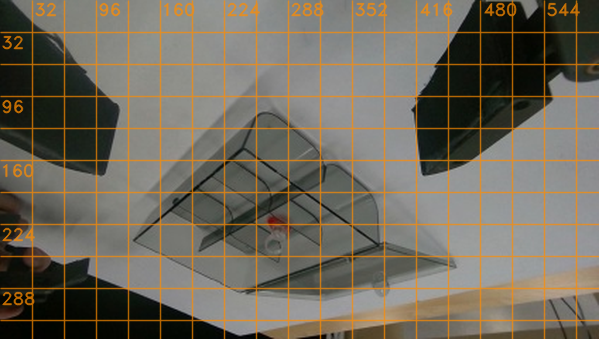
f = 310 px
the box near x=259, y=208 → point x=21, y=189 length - 276 mm
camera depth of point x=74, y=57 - 199 mm
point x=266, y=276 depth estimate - 305 mm
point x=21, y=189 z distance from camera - 330 mm
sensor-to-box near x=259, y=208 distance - 263 mm
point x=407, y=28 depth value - 155 mm
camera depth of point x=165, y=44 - 182 mm
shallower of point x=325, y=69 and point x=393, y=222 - Point x=325, y=69
